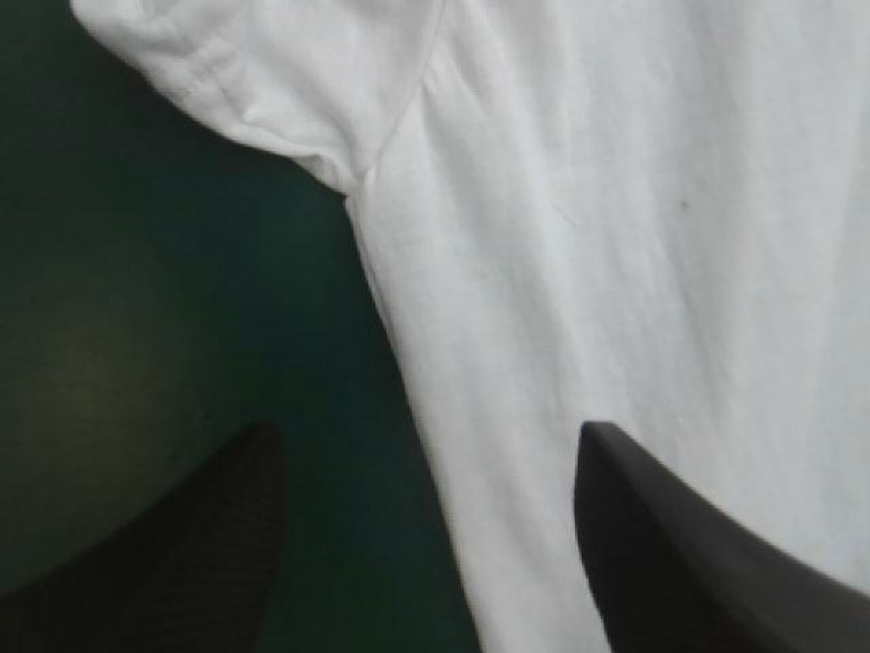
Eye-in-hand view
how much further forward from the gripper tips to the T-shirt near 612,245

~8.0 cm

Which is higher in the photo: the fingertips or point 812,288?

point 812,288

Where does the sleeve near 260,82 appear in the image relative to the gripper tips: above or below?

above

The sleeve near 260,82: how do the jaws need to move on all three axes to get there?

left by 4.4 cm, up by 6.1 cm, forward by 7.9 cm

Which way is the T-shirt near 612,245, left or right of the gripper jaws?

right

